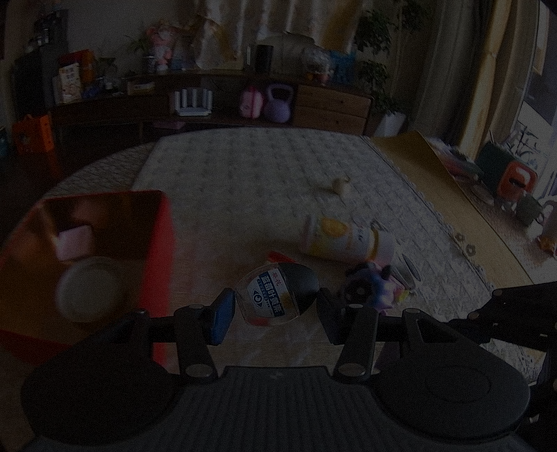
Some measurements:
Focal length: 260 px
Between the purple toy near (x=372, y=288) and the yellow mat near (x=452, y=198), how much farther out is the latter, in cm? 28.1 centimeters
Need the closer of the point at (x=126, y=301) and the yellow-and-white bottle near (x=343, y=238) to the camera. The point at (x=126, y=301)
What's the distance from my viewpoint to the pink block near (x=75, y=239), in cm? 24.6 centimeters
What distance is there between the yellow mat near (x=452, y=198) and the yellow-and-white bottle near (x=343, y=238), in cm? 40.7 centimeters
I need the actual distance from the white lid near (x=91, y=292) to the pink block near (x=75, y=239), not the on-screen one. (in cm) 10.4 centimeters
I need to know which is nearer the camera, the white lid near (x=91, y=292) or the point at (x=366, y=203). The white lid near (x=91, y=292)
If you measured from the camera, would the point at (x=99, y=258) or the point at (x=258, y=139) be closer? The point at (x=99, y=258)
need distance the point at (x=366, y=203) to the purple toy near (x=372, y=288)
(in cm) 22.7 centimeters
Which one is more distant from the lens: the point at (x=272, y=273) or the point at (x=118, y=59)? The point at (x=118, y=59)
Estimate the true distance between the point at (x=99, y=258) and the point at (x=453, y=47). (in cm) 206.4 centimeters
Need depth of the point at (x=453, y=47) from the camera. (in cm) 110.4 centimeters
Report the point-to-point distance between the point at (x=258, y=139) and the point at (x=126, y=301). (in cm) 45.1 centimeters
